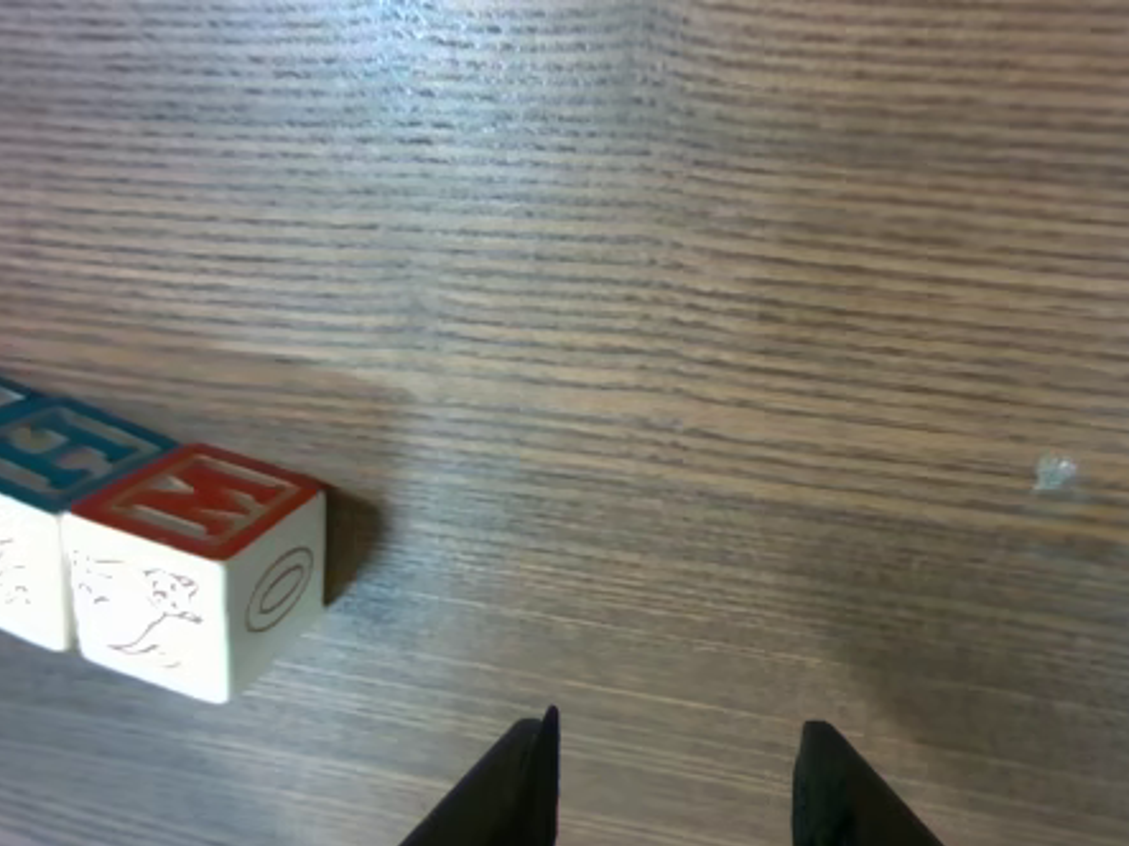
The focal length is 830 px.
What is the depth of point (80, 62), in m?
0.133
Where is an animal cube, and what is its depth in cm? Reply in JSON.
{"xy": [200, 538], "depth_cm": 13.3}
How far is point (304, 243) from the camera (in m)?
0.137
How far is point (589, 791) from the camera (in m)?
0.172
